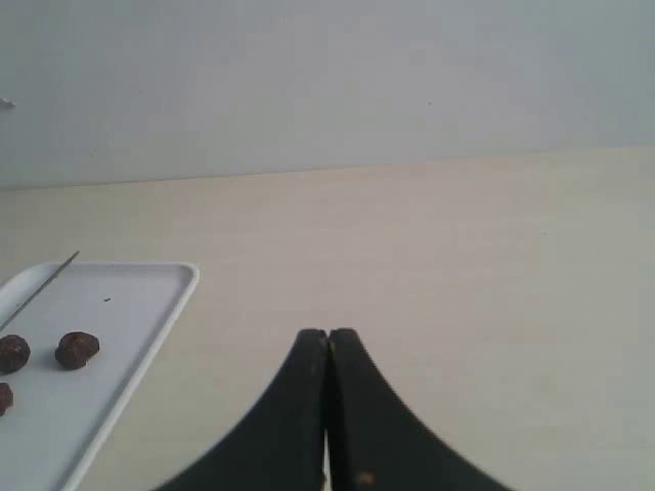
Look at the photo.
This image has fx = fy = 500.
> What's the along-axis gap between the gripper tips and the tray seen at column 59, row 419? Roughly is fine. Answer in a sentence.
For the fingertips to be even with the tray seen at column 59, row 419, the arm must advance 19 centimetres.
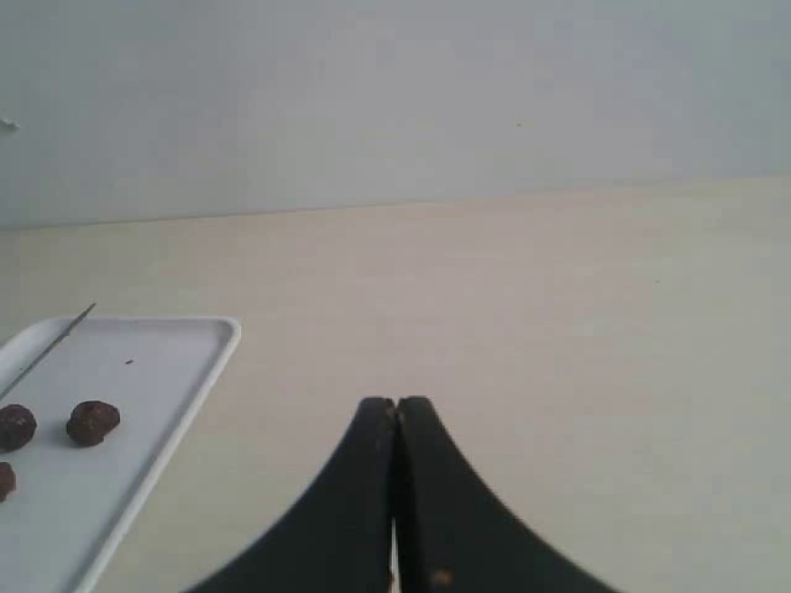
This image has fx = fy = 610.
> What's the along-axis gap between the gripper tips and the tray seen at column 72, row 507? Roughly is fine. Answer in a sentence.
For the fingertips to be even with the tray seen at column 72, row 507, the arm must advance 19 centimetres.
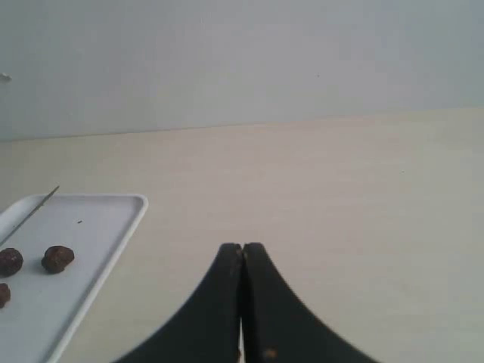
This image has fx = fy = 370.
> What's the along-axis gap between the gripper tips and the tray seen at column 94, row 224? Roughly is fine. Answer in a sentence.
For the fingertips to be even with the tray seen at column 94, row 224, the arm must advance 31 centimetres.
